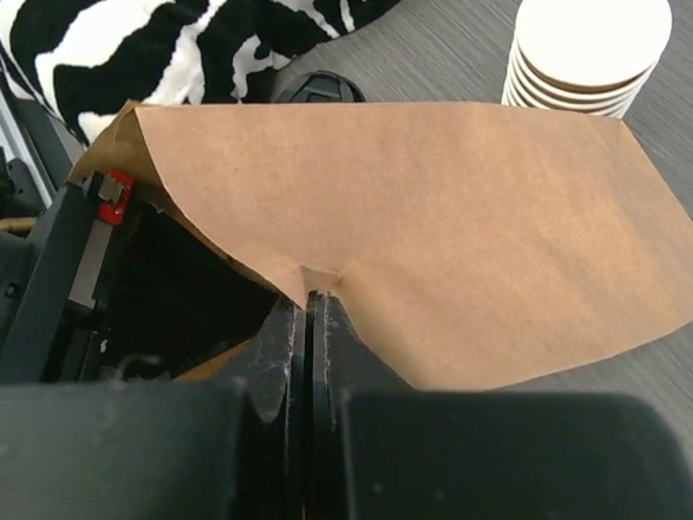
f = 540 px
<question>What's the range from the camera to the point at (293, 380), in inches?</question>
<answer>I'd estimate 3.4 in.</answer>
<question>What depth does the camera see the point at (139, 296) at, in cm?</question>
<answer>Its depth is about 18.2 cm.</answer>
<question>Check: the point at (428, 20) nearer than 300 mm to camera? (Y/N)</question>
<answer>N</answer>
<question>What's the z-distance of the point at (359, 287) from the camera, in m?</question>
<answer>The depth is 0.173 m.</answer>
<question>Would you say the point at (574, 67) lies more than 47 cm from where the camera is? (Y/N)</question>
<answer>N</answer>
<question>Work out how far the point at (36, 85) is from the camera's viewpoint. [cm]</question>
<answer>I'd say 55.4 cm.</answer>
